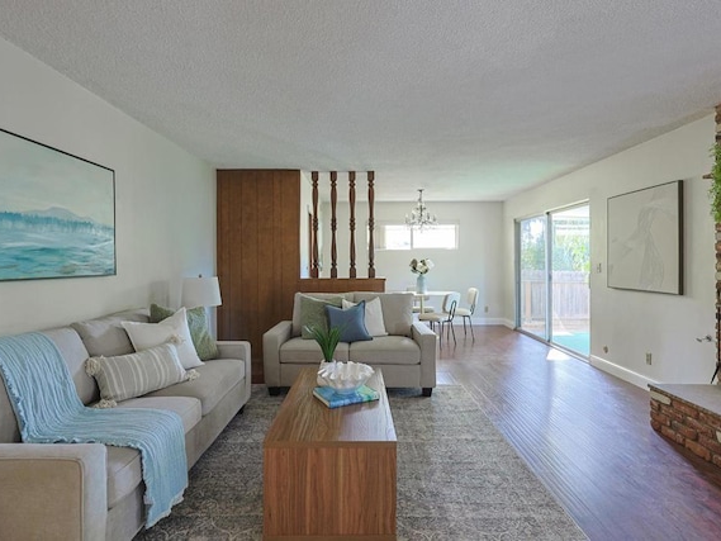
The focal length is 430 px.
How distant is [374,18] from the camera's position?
79.5 inches

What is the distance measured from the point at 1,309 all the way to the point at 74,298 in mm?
553

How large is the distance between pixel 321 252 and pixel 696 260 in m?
5.97

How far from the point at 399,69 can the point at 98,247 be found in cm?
234

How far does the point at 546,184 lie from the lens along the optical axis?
6380 mm

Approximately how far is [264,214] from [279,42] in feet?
10.5

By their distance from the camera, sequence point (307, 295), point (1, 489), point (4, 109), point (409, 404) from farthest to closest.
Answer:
point (307, 295), point (409, 404), point (4, 109), point (1, 489)

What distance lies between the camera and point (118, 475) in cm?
170

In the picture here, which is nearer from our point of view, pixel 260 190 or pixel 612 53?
pixel 612 53

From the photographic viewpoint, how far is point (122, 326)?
9.24ft

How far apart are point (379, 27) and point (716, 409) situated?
297cm

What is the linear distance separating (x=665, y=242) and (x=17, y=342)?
4.78m

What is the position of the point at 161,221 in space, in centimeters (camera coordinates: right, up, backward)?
(-184, 46, -394)

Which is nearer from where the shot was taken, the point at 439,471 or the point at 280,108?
the point at 439,471

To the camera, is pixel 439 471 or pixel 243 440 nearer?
pixel 439 471

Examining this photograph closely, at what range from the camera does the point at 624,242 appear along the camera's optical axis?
4.48 metres

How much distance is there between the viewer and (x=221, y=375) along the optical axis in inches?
118

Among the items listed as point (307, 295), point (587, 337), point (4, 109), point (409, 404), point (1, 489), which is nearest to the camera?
point (1, 489)

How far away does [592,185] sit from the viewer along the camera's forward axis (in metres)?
5.12

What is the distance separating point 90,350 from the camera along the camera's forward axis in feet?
8.20

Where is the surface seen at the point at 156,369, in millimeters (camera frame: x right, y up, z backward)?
(-1245, -603, -2603)

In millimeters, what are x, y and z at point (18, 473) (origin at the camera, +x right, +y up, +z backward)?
(-1191, -706, -1483)

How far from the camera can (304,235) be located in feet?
20.5
